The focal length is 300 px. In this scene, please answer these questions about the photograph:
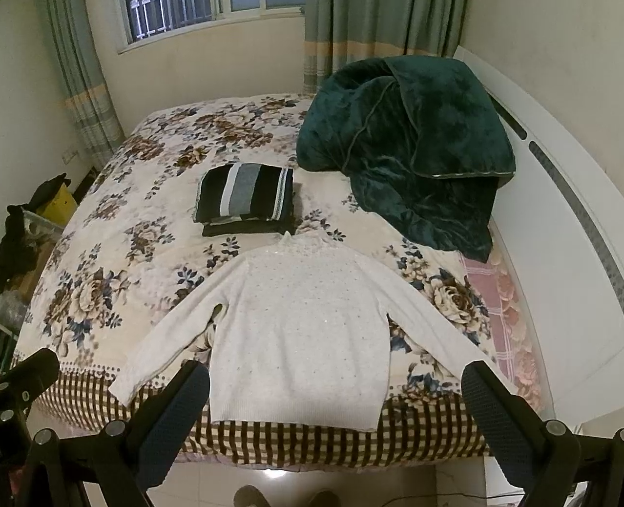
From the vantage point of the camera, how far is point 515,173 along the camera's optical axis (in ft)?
2.622

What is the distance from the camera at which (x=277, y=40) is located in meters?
1.447

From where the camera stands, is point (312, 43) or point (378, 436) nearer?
point (378, 436)

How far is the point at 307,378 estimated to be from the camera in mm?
528

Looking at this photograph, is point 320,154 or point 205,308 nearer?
point 205,308

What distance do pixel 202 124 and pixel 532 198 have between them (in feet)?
4.859

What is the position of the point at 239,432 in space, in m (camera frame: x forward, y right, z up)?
(0.464, -0.140, -0.321)

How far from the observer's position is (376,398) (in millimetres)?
499

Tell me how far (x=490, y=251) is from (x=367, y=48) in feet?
4.393

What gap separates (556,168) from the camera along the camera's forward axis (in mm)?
602

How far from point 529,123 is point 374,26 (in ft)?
3.534

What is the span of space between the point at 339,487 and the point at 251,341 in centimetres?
55.5

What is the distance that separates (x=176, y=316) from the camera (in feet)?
2.069

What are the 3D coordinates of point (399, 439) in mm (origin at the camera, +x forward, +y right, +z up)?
(450, 155, -337)

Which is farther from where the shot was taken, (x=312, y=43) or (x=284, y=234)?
(x=312, y=43)

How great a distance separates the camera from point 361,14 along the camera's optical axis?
124.6cm

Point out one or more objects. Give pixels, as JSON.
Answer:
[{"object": "white headboard", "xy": [597, 247]}]

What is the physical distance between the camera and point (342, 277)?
0.697m
